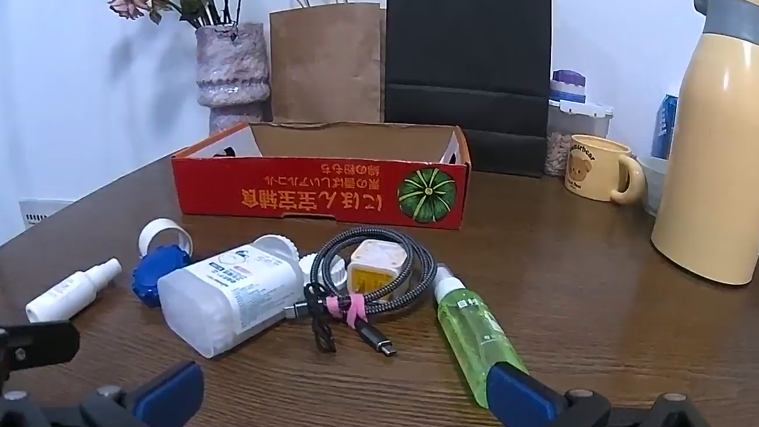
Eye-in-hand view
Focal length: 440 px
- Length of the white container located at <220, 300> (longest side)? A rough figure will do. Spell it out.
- four inches
